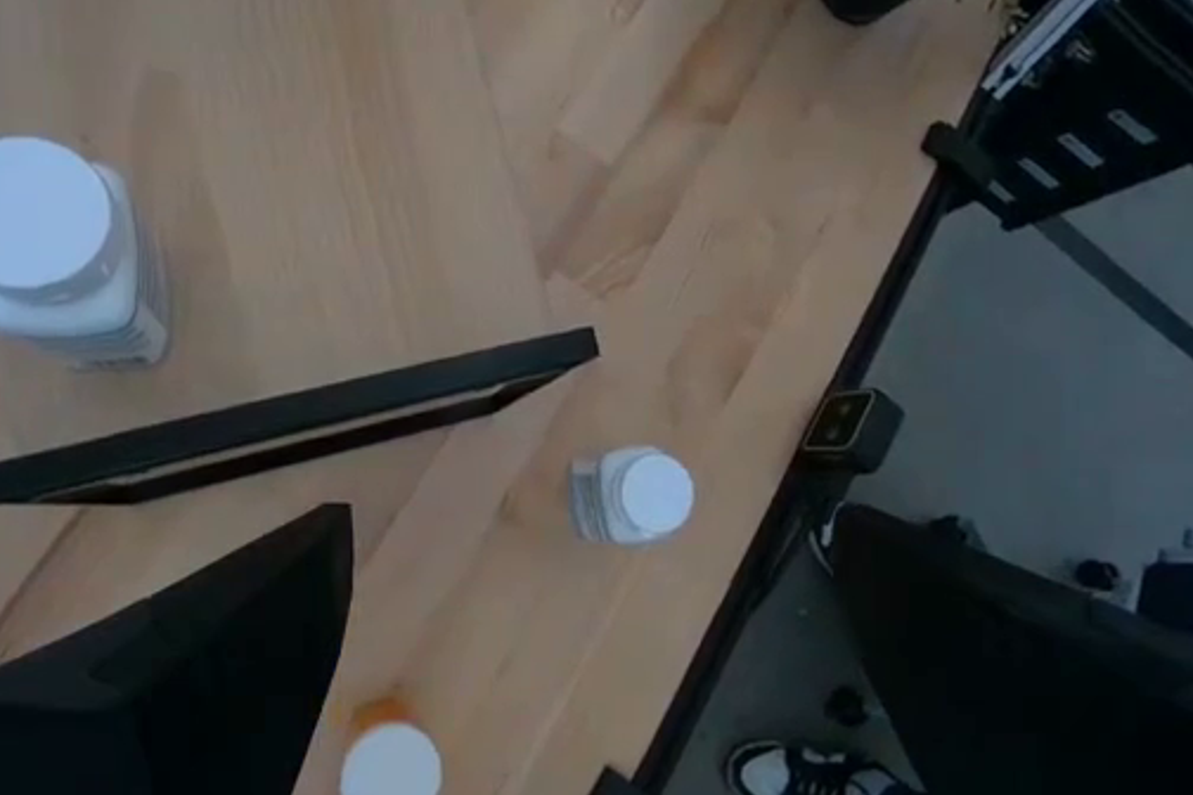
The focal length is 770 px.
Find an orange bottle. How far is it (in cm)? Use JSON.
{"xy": [391, 777], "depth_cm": 34.9}
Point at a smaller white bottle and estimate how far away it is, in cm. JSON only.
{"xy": [630, 495], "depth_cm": 37.9}
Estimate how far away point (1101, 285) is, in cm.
170.8
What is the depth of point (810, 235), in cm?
52.4
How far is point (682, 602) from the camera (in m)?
0.468
